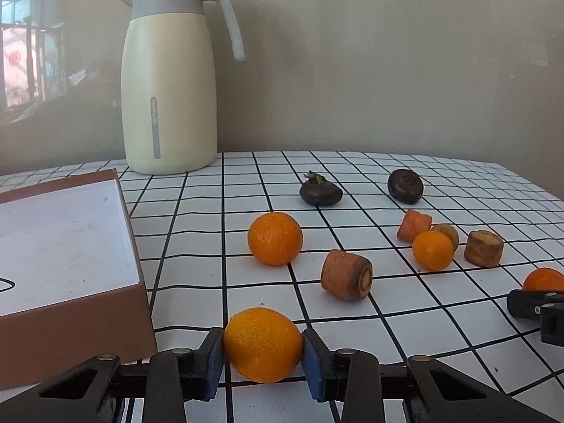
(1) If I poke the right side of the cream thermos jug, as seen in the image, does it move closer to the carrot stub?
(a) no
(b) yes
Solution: (a) no
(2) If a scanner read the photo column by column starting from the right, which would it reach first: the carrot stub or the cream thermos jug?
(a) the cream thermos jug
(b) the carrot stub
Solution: (b) the carrot stub
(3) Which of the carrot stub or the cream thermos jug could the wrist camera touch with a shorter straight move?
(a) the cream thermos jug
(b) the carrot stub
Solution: (b) the carrot stub
